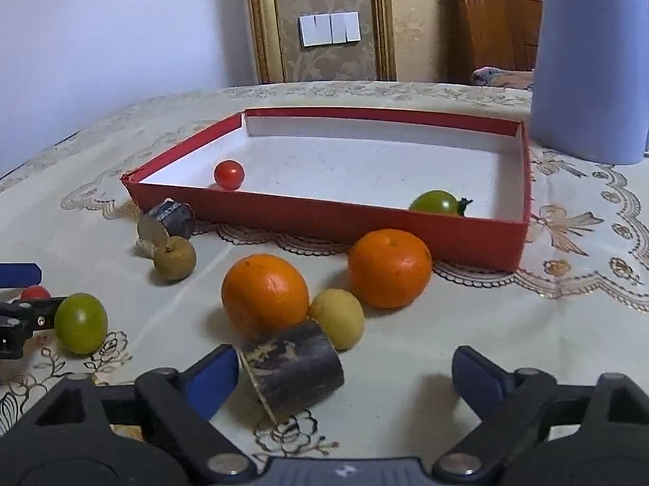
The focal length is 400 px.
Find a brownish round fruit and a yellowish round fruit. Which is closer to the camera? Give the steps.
Brownish round fruit: at (175, 259), depth ≈ 23.3 cm
Yellowish round fruit: at (338, 316), depth ≈ 17.9 cm
Depths: 17.9 < 23.3
Closer: yellowish round fruit
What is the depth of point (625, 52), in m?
0.29
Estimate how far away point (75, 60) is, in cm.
81.0
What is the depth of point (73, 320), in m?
0.18
